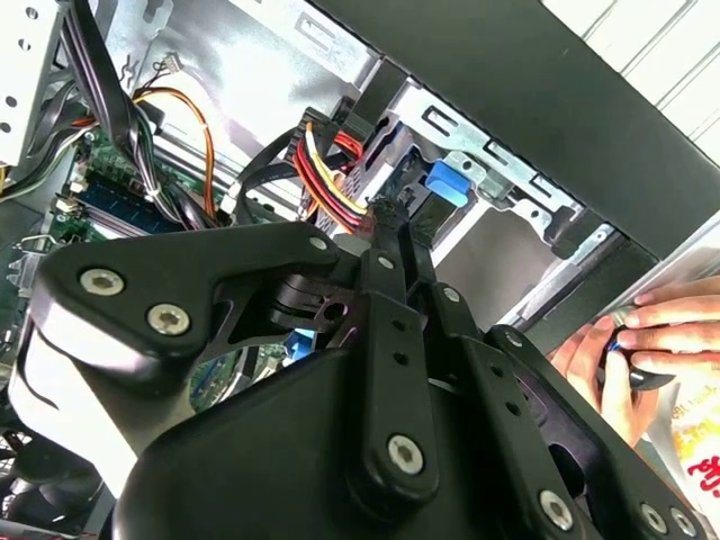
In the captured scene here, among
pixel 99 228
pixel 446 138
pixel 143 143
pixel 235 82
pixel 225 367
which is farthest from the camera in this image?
pixel 225 367

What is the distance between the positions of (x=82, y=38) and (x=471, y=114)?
0.145 m

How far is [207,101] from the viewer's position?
0.998 ft

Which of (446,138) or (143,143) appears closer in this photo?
(446,138)

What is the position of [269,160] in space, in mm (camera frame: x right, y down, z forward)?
(-54, -65, 271)

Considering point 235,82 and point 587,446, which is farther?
point 235,82

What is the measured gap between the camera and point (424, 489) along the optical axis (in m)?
0.060

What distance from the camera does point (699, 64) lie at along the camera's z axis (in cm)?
29.4

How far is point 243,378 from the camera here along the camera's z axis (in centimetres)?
33.3

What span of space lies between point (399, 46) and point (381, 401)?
10.6 centimetres

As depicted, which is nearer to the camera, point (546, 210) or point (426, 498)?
point (426, 498)

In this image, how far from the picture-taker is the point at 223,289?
0.285 ft

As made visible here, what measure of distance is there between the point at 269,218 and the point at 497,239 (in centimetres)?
17.2

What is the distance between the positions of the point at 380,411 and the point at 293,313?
0.047 m

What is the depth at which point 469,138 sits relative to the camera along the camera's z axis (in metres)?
0.150

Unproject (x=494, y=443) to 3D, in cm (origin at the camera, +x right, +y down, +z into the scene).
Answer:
(2.3, 3.0, 7.5)

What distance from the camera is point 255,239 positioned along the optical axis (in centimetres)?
10.0

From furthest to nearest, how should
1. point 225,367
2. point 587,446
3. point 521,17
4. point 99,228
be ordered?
point 225,367 → point 99,228 → point 521,17 → point 587,446

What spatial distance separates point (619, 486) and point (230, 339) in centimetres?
8.4

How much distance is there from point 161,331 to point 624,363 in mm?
406

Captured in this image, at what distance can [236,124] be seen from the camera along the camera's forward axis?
313mm

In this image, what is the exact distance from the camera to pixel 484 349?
10.0 centimetres

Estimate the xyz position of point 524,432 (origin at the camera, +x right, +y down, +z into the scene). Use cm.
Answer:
(2.9, 2.9, 7.8)
